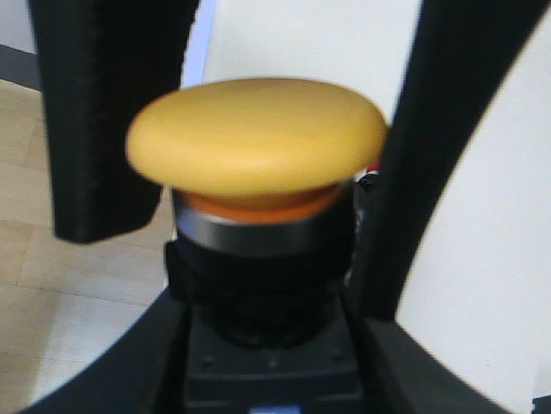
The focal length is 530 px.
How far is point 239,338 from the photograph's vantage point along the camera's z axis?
3.44 inches

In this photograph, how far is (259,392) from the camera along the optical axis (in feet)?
0.279

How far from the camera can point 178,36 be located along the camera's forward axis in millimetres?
82

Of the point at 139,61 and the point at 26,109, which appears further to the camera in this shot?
the point at 26,109

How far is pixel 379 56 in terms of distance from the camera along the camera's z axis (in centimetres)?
52.7

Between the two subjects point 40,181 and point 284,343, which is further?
point 40,181

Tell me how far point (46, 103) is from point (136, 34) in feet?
0.058

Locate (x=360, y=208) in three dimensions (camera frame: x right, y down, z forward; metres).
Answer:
(0.064, 0.001, 0.400)

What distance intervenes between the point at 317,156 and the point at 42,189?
1122 mm

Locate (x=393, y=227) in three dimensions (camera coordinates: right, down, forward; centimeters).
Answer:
(1.6, 0.3, 7.4)

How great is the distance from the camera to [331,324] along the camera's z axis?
0.093 metres

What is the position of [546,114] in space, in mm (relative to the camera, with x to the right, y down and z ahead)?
(302, -104, 602)

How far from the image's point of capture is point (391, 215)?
7.4cm

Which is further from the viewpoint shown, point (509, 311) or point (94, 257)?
point (94, 257)

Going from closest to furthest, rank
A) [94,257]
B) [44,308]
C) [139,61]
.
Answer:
[139,61], [44,308], [94,257]

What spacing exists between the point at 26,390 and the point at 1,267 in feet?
0.751

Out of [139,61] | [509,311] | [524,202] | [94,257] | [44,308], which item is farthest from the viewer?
[94,257]

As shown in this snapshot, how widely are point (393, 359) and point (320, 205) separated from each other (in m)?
0.026

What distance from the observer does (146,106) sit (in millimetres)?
81

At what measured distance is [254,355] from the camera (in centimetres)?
8.7

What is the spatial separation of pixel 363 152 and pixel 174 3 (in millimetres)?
35

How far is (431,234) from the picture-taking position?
0.467 m
